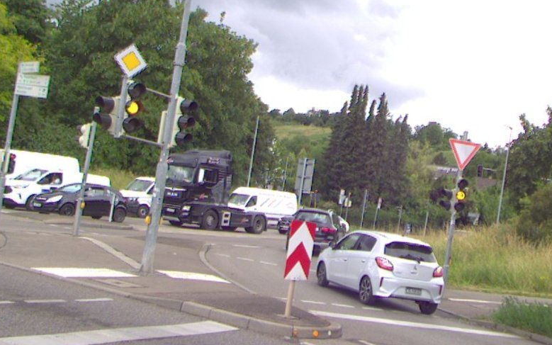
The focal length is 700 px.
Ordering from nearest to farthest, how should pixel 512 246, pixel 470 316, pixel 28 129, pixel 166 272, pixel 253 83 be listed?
1. pixel 166 272
2. pixel 470 316
3. pixel 512 246
4. pixel 28 129
5. pixel 253 83

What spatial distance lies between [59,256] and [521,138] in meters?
35.8

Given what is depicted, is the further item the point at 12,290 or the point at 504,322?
the point at 504,322

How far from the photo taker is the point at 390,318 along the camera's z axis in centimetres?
1211

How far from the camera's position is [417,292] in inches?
526

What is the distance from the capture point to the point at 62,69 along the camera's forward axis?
63198 mm

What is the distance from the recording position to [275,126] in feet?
242

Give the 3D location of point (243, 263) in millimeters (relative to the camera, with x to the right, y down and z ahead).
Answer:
(-830, 2336, 18683)

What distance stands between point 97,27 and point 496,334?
53390 millimetres

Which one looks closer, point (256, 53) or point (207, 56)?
point (207, 56)

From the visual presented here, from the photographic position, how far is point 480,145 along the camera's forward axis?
1753cm

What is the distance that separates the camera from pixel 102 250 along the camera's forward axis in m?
16.0

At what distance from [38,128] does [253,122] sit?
23061 mm

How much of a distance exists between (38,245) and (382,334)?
8.54 metres

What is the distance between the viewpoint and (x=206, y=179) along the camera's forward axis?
3390cm

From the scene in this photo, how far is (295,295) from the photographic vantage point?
43.8 ft

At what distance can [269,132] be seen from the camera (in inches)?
2854

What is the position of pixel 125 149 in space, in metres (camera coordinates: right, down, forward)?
(-11.67, -1.68, 56.81)

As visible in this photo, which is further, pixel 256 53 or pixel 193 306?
pixel 256 53

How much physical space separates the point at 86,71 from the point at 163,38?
6.52 m

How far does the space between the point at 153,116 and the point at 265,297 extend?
153 feet

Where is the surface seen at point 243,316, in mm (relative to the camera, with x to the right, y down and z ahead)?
(-390, 1737, 8761)

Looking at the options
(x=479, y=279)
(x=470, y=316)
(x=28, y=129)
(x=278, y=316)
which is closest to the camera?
(x=278, y=316)
